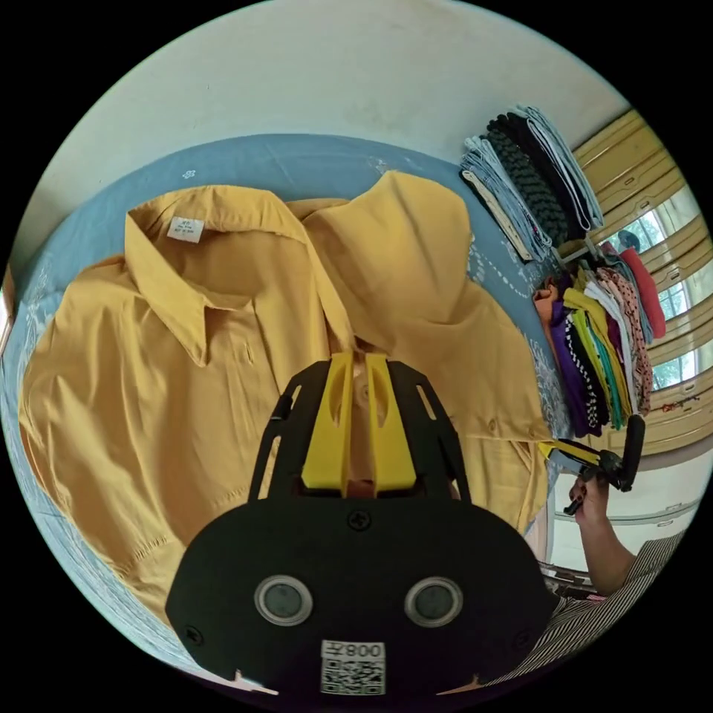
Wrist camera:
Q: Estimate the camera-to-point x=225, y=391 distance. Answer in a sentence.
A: Point x=225, y=391 sits 17.3 cm from the camera.
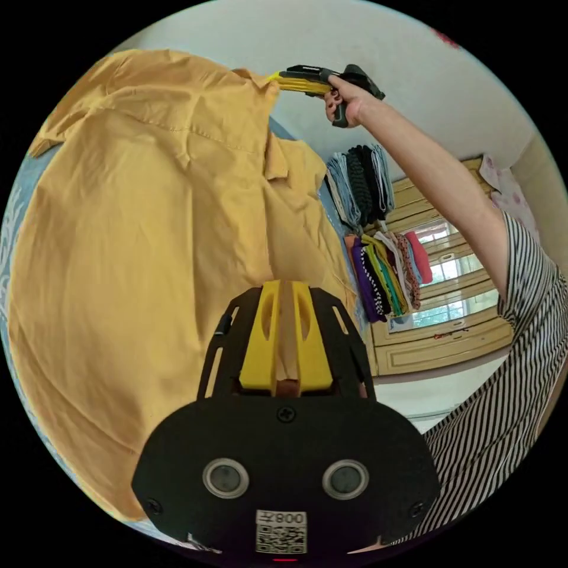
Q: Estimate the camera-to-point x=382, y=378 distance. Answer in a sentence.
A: Point x=382, y=378 sits 148.6 cm from the camera.
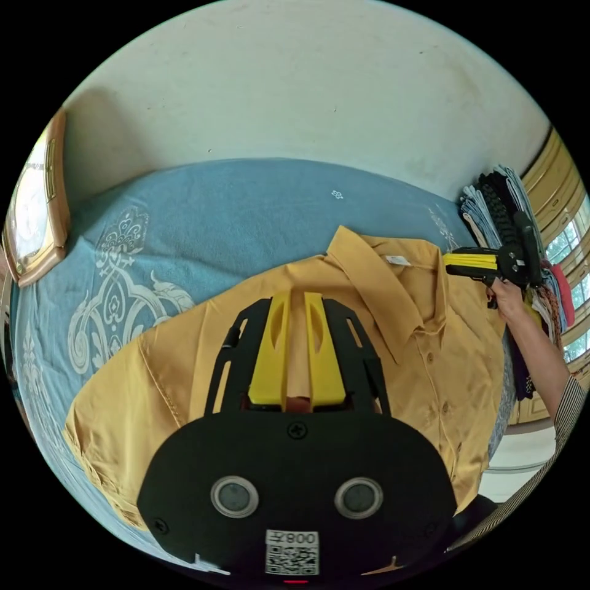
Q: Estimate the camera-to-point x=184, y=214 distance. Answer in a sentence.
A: Point x=184, y=214 sits 21.7 cm from the camera.
